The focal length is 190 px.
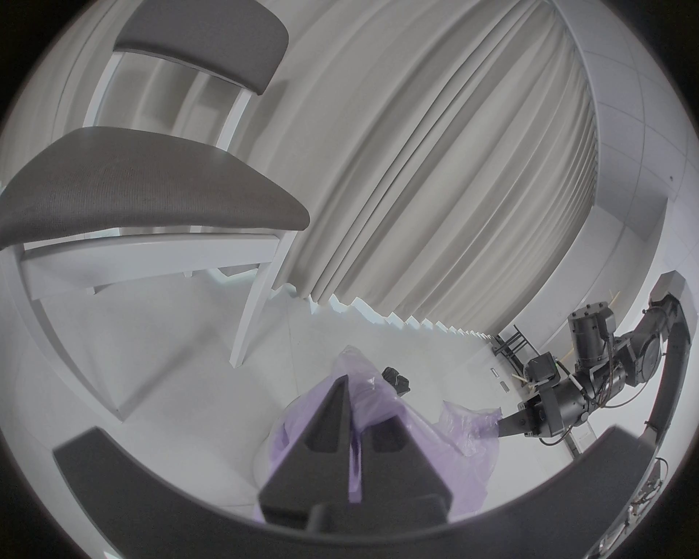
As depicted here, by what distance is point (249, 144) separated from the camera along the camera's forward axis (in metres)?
0.46

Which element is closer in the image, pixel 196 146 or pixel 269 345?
pixel 196 146

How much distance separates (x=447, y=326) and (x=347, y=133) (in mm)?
1613

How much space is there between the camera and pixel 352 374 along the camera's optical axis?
8.8cm

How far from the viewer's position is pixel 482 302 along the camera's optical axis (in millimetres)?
1530

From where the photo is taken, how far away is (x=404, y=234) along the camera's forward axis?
78.6 cm

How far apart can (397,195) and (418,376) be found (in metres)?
0.82

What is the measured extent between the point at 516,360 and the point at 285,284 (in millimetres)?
3447

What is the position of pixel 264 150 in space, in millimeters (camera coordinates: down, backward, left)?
(-374, -445, 244)

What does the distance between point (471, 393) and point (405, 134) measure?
139.7 centimetres

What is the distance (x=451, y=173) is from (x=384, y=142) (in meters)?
0.35

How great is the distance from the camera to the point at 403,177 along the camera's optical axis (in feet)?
1.92

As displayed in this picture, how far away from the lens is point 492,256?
3.693 feet

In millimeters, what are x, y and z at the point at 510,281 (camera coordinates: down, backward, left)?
(13, -1459, -1535)

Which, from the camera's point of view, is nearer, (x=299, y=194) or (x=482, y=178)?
(x=299, y=194)

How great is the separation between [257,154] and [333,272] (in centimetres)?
49.2

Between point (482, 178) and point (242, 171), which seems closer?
point (242, 171)

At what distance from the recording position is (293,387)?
0.49 m

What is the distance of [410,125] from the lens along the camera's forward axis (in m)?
0.48

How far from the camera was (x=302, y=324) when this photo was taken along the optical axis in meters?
0.71

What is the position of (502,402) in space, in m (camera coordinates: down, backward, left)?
(0.974, -1.068, -1.217)

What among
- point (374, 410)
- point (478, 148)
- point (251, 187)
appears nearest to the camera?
point (374, 410)

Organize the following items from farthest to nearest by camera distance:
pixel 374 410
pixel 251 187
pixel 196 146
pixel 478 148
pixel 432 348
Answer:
1. pixel 432 348
2. pixel 478 148
3. pixel 196 146
4. pixel 251 187
5. pixel 374 410
